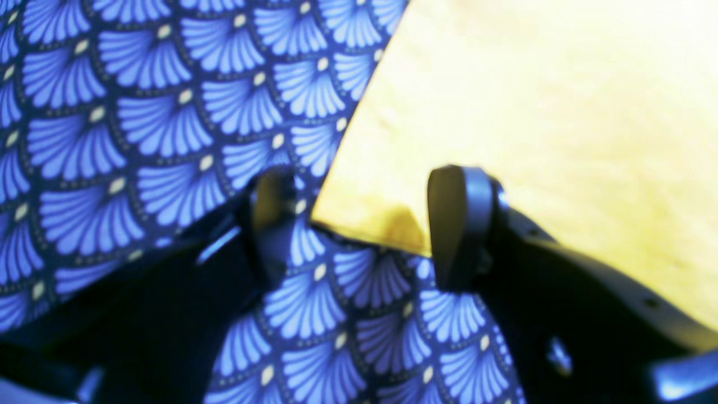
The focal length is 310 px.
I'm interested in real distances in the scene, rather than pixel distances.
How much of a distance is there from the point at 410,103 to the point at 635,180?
123 millimetres

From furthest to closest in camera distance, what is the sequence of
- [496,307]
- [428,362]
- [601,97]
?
[601,97] > [428,362] > [496,307]

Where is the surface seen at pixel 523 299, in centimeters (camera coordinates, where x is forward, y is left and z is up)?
(7.1, -3.7, -2.2)

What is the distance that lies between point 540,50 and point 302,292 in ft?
0.512

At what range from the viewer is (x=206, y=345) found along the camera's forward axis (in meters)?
0.071

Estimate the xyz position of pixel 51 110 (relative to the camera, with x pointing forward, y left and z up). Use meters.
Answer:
(0.092, 0.097, 0.029)

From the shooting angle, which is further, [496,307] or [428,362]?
[428,362]

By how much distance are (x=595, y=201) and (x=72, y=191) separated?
205 mm

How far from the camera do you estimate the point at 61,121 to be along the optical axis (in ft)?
0.303

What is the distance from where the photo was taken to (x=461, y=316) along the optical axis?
119mm

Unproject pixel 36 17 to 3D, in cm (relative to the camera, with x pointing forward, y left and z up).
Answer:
(9.4, 10.5, 6.0)

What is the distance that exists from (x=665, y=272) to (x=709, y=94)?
0.115 meters

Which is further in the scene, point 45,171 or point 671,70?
point 671,70

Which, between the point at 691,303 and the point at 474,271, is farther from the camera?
the point at 691,303

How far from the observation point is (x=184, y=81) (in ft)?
0.343

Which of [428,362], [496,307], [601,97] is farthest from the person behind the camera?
[601,97]

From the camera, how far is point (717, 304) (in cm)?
14.4

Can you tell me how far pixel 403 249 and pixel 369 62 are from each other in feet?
0.251

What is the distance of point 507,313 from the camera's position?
0.249ft

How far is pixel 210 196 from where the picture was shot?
10.1 cm

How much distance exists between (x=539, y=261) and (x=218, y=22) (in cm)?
12.8

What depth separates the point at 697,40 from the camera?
17.9 centimetres

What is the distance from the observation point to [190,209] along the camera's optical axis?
99 millimetres
